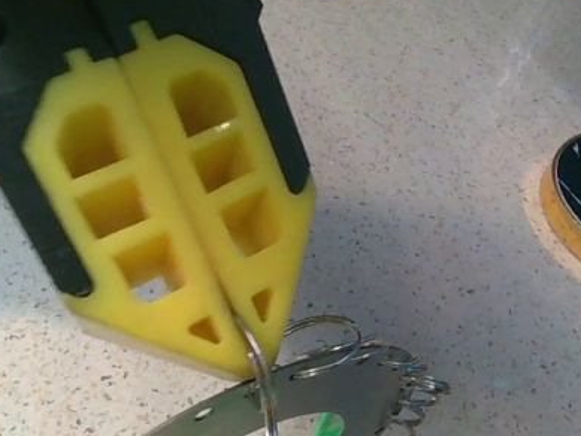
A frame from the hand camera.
The camera sees the point at (244, 385) at a depth of 110 mm.
The distance between the lens and the point at (566, 403) is 325 mm.
Along the camera's viewing axis, the point at (453, 347) is 342 mm out.
Of the two, the point at (248, 426) and the point at (507, 226), the one nearest the camera is the point at (248, 426).
In this image, the depth of the point at (517, 272) is roughly 388 mm.
In this image, the depth of the point at (454, 182) is roughly 441 mm.
The actual distance between the point at (566, 403) and the point at (454, 182) is close to 178 mm.
